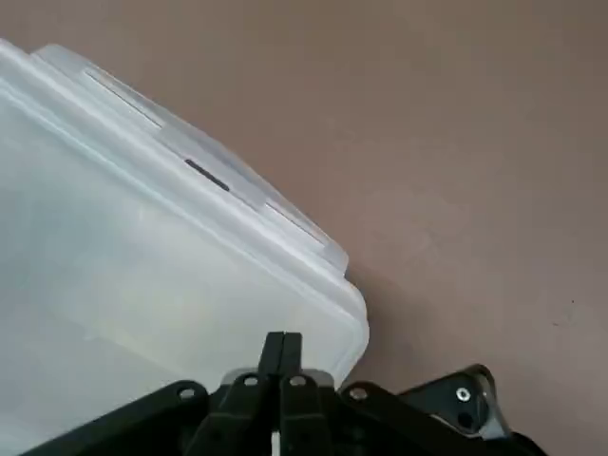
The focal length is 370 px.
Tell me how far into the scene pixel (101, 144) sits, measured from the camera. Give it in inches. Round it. That's 6 in.
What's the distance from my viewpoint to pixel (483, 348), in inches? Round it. That's 13 in.
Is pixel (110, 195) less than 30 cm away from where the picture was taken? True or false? True.
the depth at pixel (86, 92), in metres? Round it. 0.15 m, roughly.
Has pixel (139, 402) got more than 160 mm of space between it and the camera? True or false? False.
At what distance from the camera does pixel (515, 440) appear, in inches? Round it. Maybe 8 in.
